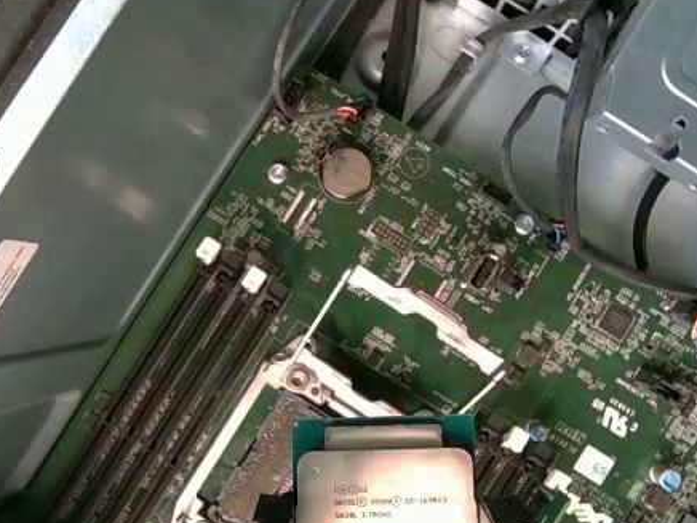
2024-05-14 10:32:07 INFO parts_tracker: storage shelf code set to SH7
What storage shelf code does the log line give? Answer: SH7
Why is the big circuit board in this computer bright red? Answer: The circuit board isn't red; it's green.
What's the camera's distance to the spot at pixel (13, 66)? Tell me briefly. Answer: 0.107 m, roughly.
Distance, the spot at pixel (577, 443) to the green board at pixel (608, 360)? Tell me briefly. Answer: Best guess: 0.035 m.
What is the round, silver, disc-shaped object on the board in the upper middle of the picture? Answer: A coin cell battery
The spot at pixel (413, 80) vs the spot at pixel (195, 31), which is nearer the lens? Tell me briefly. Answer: Closer: the spot at pixel (195, 31)
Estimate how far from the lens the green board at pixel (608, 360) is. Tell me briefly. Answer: Somewhere near 0.251 m.
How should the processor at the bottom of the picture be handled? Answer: Hold it by its edges and keep from touching the contacts on its underside.
